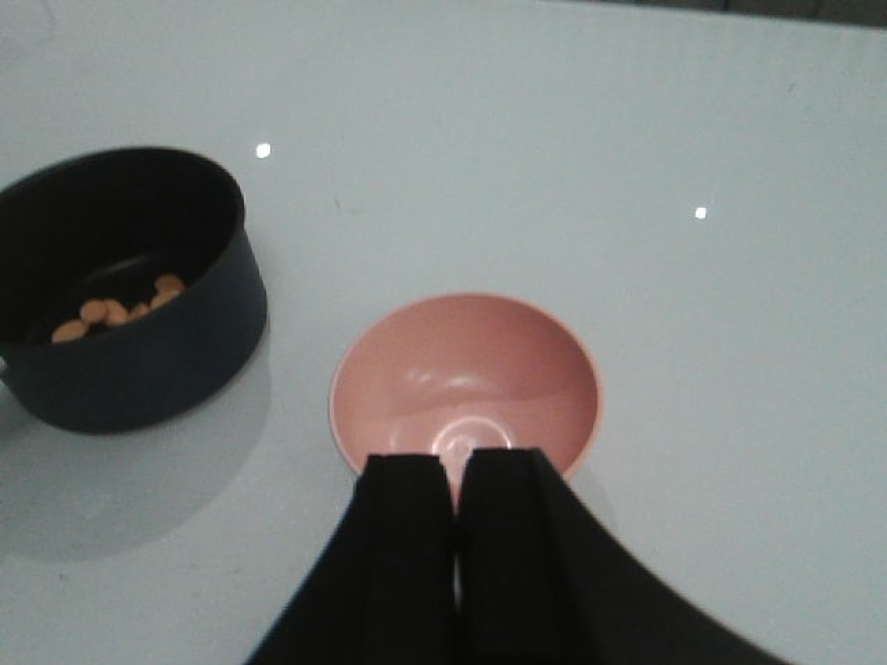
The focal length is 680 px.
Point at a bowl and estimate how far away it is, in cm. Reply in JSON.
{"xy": [460, 373], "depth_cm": 40.4}
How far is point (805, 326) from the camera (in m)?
0.437
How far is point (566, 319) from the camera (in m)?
0.451
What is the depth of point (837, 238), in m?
0.493
